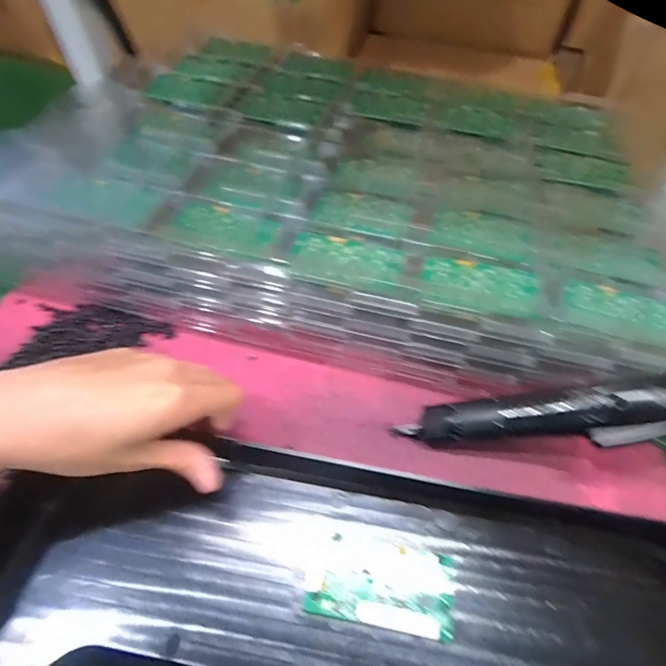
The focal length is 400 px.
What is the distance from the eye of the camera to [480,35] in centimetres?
119.6

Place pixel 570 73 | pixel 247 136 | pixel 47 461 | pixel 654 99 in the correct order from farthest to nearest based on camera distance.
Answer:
pixel 570 73 → pixel 654 99 → pixel 247 136 → pixel 47 461

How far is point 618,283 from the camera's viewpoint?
1.099 ft

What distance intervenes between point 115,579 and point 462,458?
257mm

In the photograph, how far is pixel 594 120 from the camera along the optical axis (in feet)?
1.616

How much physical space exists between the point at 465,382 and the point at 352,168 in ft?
0.814

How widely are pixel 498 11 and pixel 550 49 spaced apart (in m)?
0.200

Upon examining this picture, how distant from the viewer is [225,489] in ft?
0.991

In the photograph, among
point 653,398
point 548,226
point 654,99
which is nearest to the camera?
point 653,398

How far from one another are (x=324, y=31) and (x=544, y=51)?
75.2 centimetres

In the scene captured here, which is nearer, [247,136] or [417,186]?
[417,186]

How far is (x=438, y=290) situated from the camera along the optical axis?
32.9 cm

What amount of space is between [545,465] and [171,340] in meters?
0.349

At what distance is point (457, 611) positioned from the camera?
0.261 m

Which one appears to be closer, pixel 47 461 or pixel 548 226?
pixel 47 461

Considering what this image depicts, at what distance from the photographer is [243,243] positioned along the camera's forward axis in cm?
35.9

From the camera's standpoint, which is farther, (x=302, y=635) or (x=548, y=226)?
(x=548, y=226)

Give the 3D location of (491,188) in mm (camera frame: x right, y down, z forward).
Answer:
(171, -155, 424)

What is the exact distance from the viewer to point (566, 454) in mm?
323

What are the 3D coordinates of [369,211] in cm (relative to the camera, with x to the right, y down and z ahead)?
(3.7, -11.5, 38.4)

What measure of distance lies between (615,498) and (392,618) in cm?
19.8

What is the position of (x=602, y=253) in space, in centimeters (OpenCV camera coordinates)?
(25.2, -7.3, 35.9)

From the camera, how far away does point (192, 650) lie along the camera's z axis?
0.253 m
